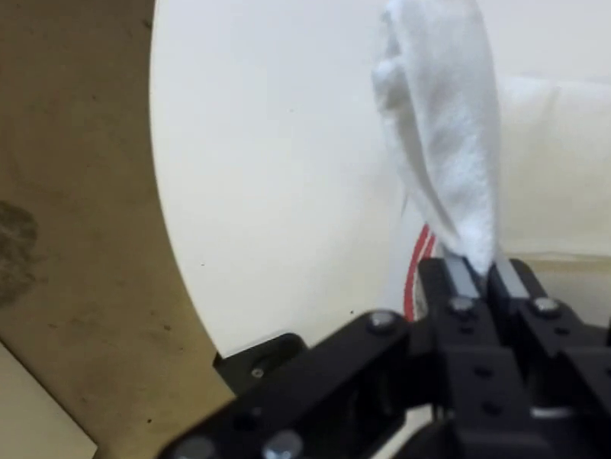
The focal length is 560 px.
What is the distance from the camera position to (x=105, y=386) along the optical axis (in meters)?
1.655

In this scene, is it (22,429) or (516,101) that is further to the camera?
(22,429)

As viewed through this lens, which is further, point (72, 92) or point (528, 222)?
point (72, 92)

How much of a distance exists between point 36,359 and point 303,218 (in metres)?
1.427

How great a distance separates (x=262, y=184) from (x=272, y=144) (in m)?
0.035

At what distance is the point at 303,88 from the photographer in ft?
1.338

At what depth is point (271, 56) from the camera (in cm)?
40.1

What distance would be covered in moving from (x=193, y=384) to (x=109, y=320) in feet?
0.952

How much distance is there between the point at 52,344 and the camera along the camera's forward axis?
160.2 centimetres

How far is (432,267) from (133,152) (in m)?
1.241

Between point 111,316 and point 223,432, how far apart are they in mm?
1539

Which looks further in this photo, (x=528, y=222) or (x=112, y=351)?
(x=112, y=351)

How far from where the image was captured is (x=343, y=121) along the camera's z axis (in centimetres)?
41.4

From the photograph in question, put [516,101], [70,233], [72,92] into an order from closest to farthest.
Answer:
1. [516,101]
2. [72,92]
3. [70,233]

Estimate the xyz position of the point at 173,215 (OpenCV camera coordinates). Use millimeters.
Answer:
(-106, -11, 471)

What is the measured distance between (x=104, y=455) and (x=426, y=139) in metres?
1.883

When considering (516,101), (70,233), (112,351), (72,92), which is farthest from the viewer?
(112,351)

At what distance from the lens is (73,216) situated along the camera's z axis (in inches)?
55.46

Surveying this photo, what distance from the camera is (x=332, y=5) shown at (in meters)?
0.380

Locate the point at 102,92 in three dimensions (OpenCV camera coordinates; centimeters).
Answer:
(-43.3, -29.5, 125.6)

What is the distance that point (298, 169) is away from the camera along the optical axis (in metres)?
0.437

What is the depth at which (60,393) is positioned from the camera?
5.523 ft

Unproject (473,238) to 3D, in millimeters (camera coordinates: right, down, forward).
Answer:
(49, 3, 161)
